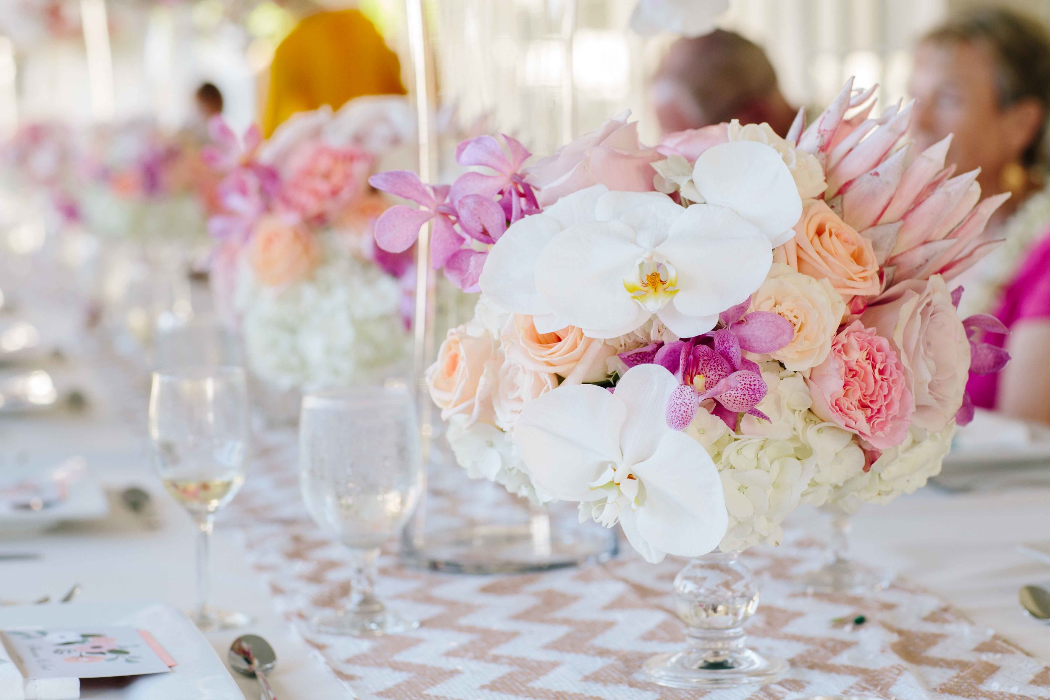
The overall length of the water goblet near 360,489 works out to 0.17 m.
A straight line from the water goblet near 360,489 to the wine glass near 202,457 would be 0.14 m long.
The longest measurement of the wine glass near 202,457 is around 0.19 m.
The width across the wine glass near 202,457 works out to 0.07 m.
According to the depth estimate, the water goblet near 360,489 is 1.21 m from the camera.
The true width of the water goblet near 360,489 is 0.08 m.
